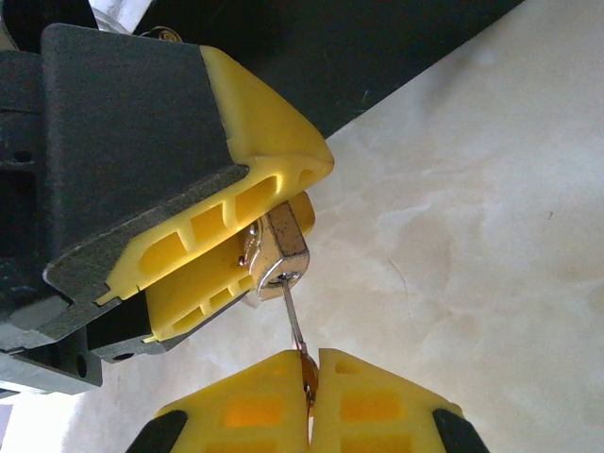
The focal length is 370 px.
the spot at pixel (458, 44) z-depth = 12.7cm
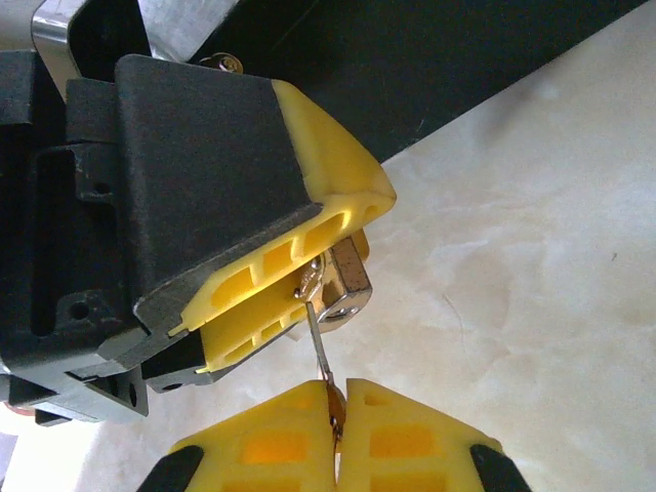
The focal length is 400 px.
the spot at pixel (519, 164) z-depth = 12.8cm
